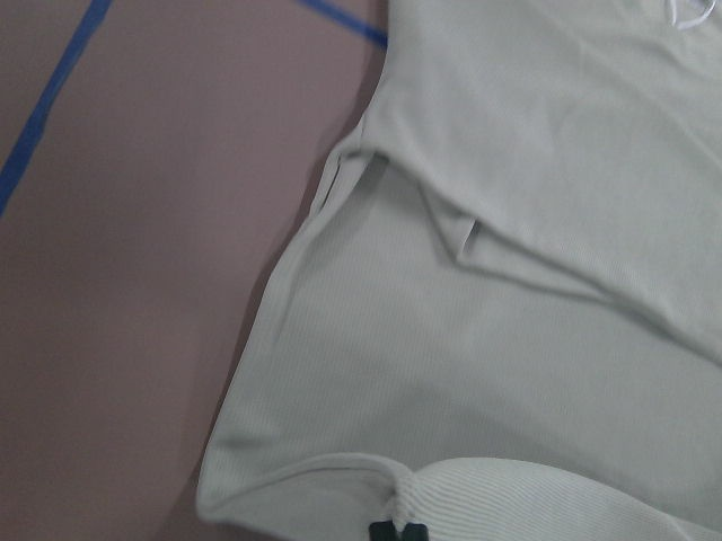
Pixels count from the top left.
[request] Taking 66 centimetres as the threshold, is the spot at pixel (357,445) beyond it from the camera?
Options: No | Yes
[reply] No
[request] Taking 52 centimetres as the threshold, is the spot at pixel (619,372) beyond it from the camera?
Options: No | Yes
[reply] No
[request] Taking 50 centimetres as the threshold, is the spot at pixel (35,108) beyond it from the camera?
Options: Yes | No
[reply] No
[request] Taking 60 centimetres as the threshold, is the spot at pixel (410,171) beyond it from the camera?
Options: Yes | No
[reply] No
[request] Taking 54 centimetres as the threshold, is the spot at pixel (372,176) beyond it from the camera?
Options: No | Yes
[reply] No
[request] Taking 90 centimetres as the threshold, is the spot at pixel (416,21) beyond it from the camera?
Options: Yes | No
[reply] No
